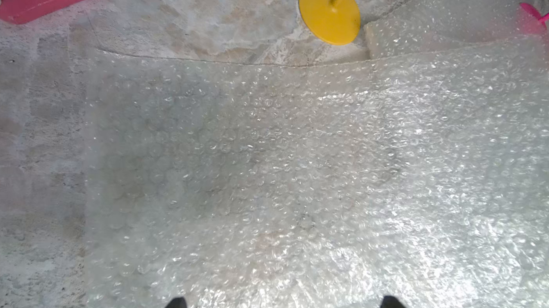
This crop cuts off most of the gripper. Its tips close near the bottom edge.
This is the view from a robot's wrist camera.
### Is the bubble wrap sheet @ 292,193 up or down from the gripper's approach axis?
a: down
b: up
a

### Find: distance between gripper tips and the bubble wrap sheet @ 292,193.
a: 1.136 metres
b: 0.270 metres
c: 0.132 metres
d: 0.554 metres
c

